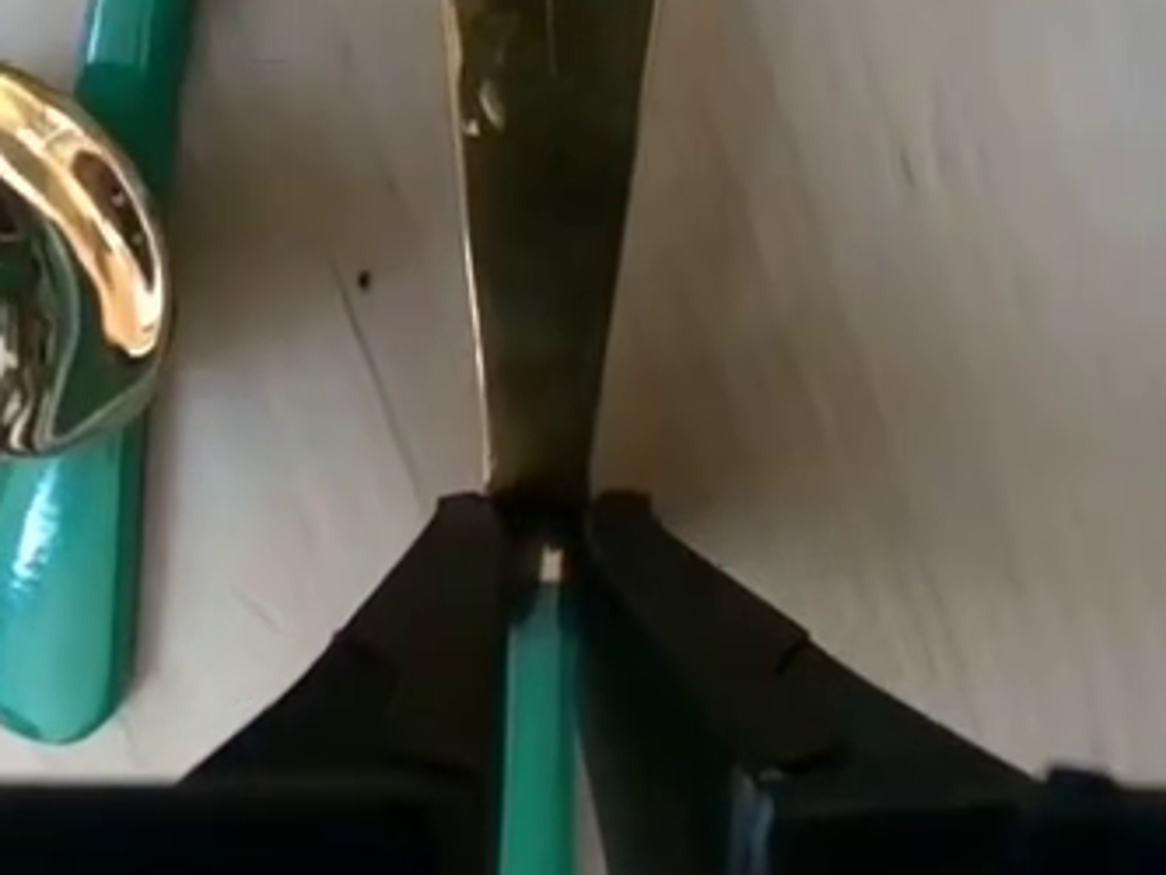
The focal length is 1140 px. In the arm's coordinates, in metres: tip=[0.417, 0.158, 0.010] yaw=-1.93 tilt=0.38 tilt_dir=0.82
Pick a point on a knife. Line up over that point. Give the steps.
Knife: at (544, 183)
Going straight down, the gripper lands at: (569, 507)
Error right in the image ≈ -0.001 m
Error up in the image ≈ 0.034 m
Image right, in the arm's axes = (cos(yaw), sin(yaw)) = (cos(-1.93), sin(-1.93)) = (-0.352, -0.936)
Image up, in the arm's axes = (-sin(yaw), cos(yaw)) = (0.936, -0.352)
Move = error right × image right + error up × image up = -0.001 × (-0.352, -0.936) + 0.034 × (0.936, -0.352) = (0.032, -0.011) m
Target = tip + move = (0.417, 0.158) + (0.032, -0.011) = (0.449, 0.147) m
Distance to move = √(0.032² + (-0.011)²) = 0.034 m
Lined up before the move (within 0.02 m)? 0.034 ≥ 0.02, so no
